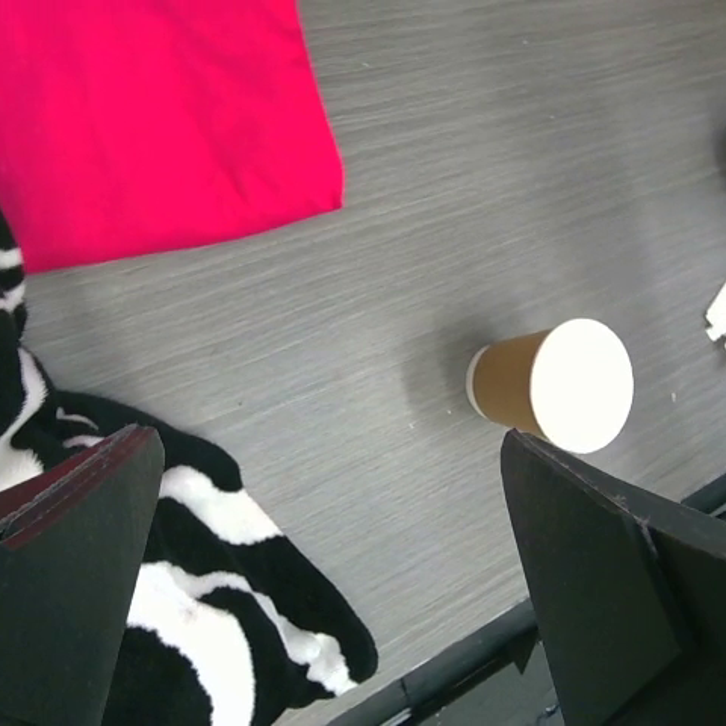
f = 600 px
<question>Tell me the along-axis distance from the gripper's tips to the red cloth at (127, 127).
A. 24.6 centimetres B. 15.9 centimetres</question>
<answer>A. 24.6 centimetres</answer>
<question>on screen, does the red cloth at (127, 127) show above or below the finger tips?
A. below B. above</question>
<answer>B. above</answer>
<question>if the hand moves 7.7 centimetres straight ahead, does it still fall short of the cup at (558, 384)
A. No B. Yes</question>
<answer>B. Yes</answer>
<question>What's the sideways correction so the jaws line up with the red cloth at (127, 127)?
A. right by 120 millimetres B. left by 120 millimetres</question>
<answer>B. left by 120 millimetres</answer>
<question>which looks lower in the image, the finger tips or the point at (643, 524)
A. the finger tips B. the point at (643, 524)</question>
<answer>B. the point at (643, 524)</answer>
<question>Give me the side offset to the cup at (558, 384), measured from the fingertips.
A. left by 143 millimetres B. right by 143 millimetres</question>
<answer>B. right by 143 millimetres</answer>
